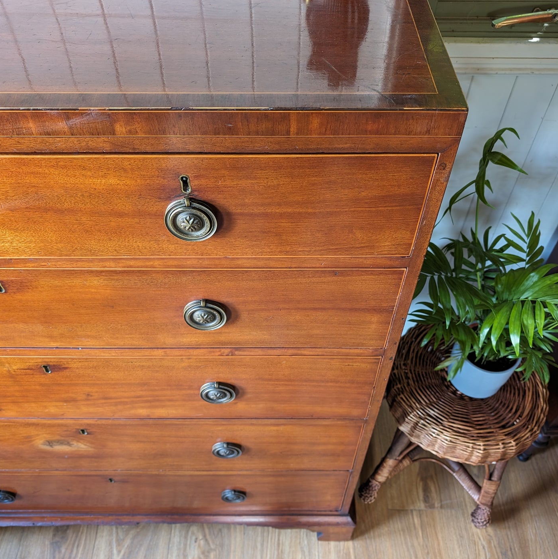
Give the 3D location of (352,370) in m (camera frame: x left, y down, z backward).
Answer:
(-0.11, 0.13, -0.81)

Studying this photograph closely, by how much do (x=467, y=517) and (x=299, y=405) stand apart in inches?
26.4

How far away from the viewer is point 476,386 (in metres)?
1.07

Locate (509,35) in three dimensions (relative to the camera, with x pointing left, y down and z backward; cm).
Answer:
(-41, -43, -97)

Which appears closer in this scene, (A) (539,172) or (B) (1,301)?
(B) (1,301)

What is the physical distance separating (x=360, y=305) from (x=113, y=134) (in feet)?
1.21

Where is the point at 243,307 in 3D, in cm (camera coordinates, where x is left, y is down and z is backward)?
(5, 4, -71)

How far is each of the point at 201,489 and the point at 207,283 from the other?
58 centimetres

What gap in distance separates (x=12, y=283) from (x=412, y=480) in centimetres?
105

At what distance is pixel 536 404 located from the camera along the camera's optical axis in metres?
1.10

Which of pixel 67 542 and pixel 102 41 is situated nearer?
pixel 102 41

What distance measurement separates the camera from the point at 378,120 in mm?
533

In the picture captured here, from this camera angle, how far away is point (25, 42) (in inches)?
24.1

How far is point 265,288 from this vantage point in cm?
69

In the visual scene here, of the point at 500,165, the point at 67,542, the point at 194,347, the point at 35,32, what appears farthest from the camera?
the point at 67,542

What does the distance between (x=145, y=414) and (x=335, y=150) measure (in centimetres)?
55

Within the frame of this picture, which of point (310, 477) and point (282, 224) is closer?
point (282, 224)

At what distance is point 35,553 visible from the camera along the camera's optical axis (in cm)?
120

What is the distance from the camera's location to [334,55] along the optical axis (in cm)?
60

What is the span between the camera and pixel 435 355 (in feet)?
3.83

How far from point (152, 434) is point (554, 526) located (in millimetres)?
965

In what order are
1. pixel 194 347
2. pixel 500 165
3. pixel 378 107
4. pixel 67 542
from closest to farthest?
pixel 378 107 → pixel 194 347 → pixel 500 165 → pixel 67 542

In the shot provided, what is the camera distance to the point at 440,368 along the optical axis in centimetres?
107
